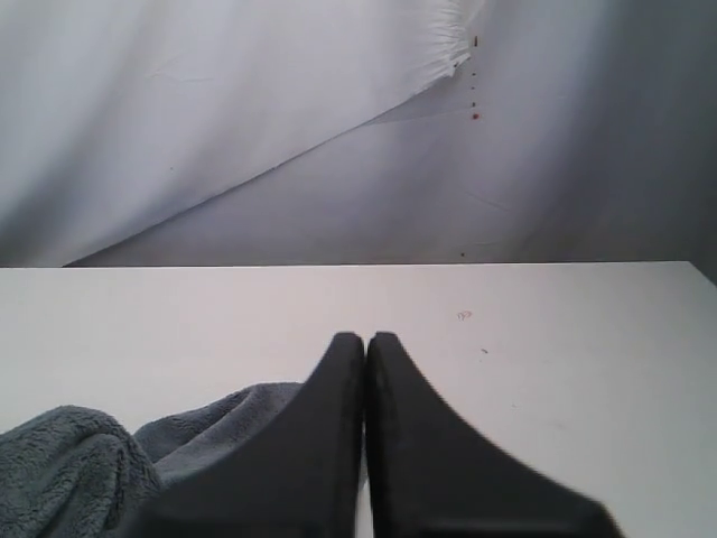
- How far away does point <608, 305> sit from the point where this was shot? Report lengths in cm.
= 59.1
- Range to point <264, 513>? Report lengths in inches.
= 2.0
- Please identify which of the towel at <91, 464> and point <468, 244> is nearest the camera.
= towel at <91, 464>
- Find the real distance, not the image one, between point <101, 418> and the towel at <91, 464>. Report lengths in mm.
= 31
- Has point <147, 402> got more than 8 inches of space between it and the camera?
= Yes
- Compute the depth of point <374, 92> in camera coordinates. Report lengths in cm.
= 86.5
